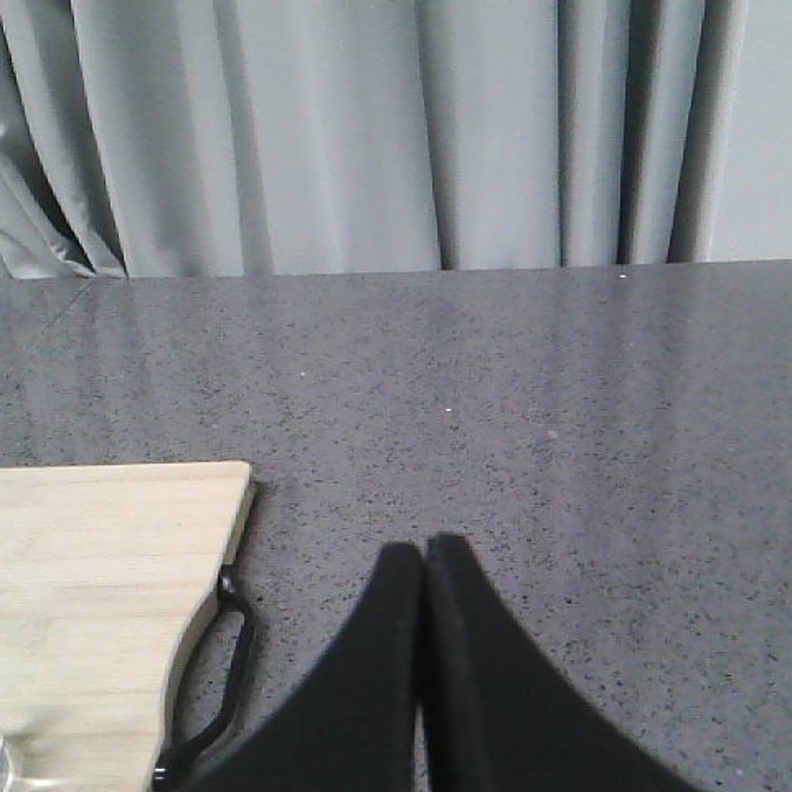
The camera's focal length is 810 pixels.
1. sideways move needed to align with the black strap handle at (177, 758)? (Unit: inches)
My estimate is 3.7 in left.
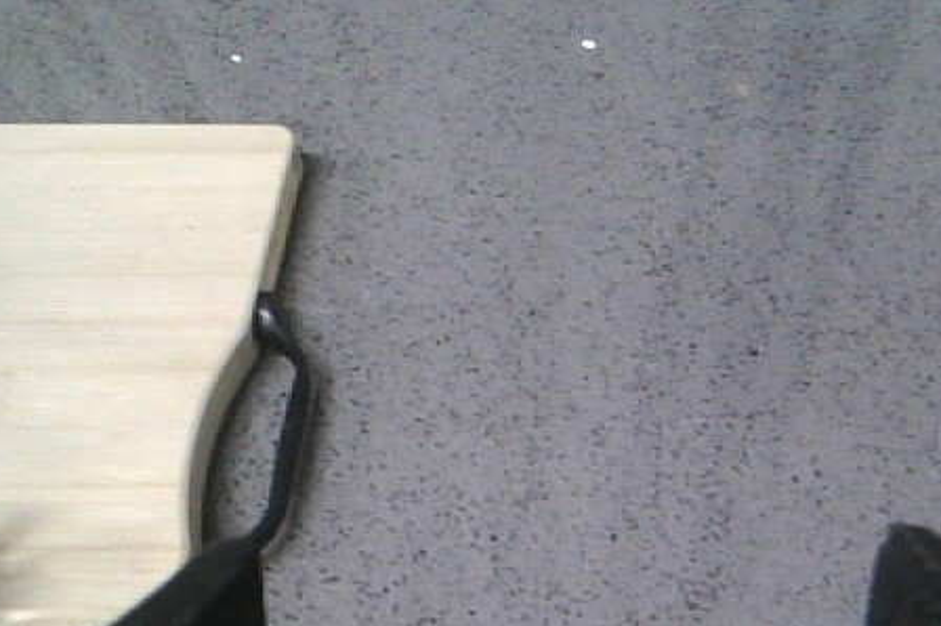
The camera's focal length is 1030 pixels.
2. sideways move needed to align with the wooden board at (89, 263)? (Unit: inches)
My estimate is 6.4 in left.
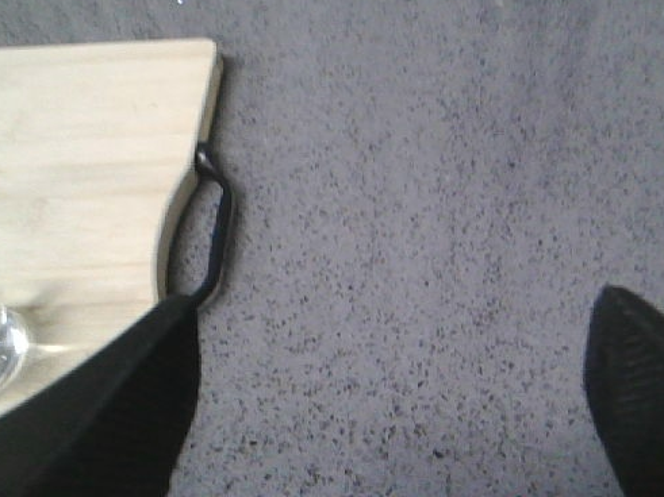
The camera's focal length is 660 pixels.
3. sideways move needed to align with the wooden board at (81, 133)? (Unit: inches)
My estimate is 6.6 in left.
